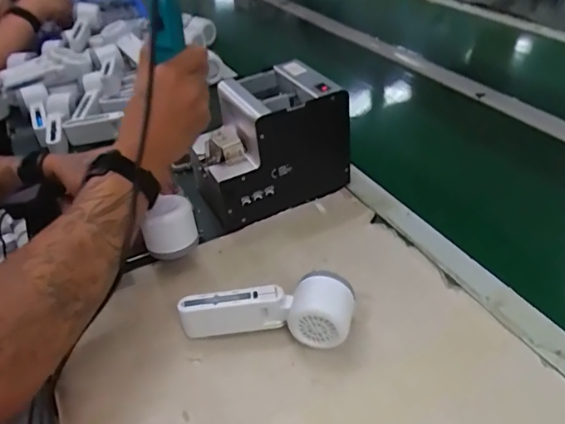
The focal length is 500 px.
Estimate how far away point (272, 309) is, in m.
0.47
